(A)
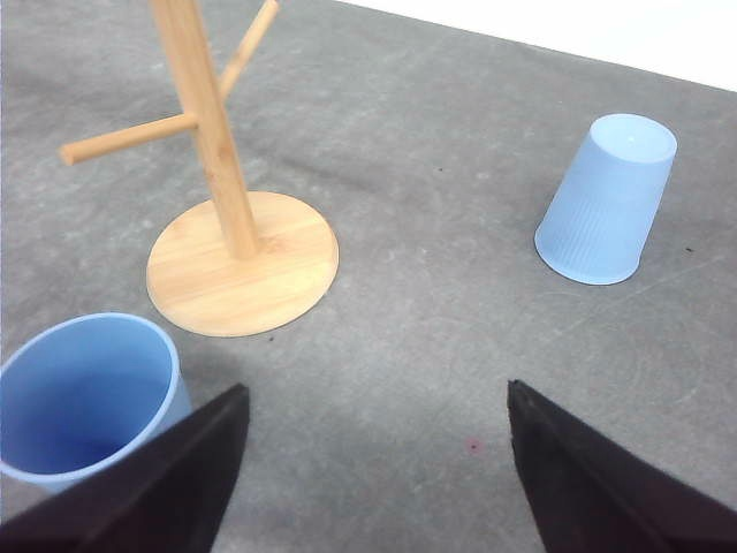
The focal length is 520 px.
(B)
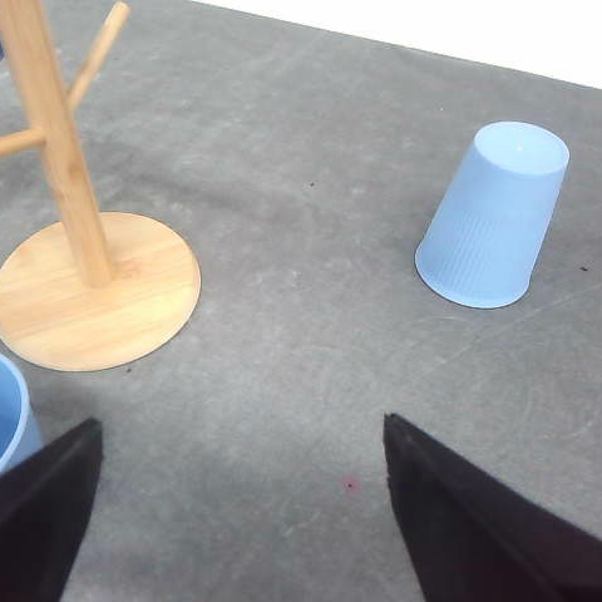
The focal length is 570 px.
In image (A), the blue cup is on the right.
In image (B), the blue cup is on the right.
